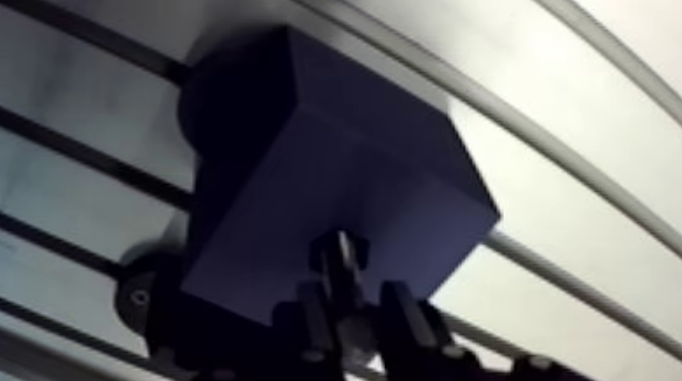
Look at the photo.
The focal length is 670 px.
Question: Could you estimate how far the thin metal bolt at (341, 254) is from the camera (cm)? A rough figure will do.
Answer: Roughly 20 cm from the viewpoint.

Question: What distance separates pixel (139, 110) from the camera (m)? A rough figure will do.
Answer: 0.25 m, roughly.

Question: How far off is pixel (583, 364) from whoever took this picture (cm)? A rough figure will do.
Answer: Around 35 cm.

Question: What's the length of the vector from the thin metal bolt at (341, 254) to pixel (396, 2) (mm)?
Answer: I'd say 98 mm.

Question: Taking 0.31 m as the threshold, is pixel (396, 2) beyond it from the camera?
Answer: No.

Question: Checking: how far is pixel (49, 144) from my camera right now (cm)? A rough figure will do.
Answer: About 25 cm.

